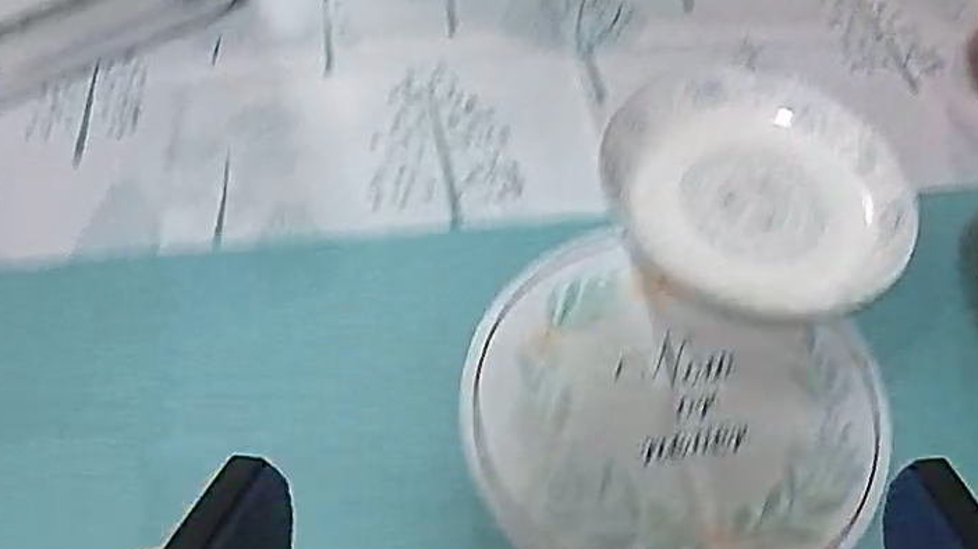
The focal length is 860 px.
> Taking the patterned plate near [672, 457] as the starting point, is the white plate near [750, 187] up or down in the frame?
up
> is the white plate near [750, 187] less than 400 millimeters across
yes
